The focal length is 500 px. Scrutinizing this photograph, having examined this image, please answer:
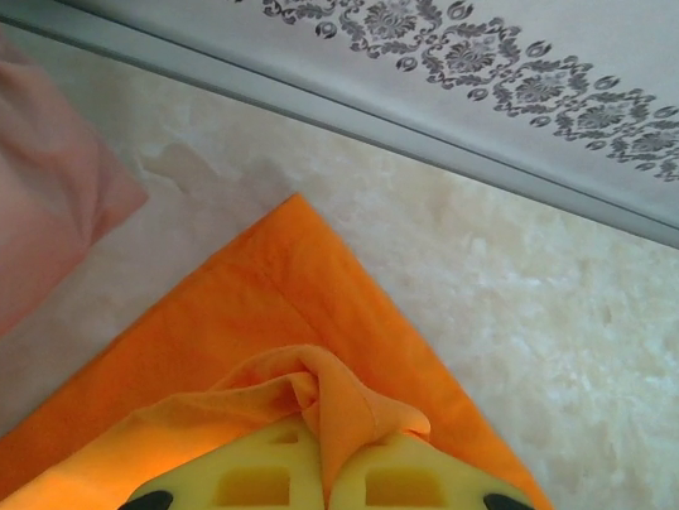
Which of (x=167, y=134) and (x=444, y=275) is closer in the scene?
(x=167, y=134)

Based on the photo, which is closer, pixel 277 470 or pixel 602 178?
pixel 277 470

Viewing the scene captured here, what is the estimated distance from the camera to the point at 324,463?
0.233ft

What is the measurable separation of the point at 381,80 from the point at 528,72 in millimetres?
97

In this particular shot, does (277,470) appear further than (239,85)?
No

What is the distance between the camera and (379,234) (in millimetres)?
350

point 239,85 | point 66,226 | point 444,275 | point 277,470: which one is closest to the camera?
point 277,470

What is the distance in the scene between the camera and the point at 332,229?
335 millimetres

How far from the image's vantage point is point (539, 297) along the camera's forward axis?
15.83 inches

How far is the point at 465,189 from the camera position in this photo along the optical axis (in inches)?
15.39

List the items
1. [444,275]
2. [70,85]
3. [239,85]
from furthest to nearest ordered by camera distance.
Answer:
[444,275] > [239,85] > [70,85]

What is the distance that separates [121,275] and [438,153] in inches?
9.74

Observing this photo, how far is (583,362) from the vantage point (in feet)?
1.343

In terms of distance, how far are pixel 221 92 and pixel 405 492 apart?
0.987ft

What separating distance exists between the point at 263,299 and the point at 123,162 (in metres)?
0.115

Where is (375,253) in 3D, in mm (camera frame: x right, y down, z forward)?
(25, -1, 346)

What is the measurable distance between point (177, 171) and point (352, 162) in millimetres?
121

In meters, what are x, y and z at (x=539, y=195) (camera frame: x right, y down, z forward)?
(0.171, -0.051, 0.428)

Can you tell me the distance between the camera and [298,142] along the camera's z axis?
0.337m

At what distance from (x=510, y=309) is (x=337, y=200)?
162 millimetres

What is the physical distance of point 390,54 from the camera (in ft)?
1.073

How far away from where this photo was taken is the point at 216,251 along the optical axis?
11.76 inches

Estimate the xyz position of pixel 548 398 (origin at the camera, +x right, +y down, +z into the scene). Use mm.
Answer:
(162, 111, 387)
